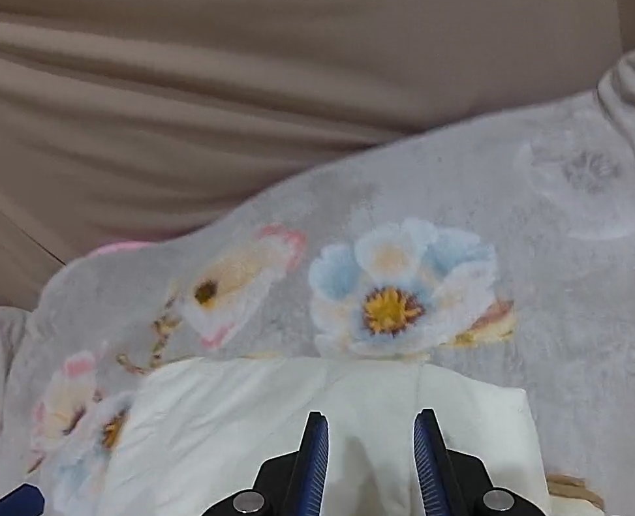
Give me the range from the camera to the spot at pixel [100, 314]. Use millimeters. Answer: The camera is 564 mm from the spot at pixel [100, 314].
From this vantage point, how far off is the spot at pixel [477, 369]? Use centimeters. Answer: The camera is 25.3 cm from the spot at pixel [477, 369].
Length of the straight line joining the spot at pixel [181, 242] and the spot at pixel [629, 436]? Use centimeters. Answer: Close to 60.1 cm.
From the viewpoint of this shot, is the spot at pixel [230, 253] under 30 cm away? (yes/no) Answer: no
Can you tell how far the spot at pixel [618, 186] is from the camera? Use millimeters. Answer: The depth is 298 mm.
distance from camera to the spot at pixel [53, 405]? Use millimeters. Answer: 476 mm from the camera.
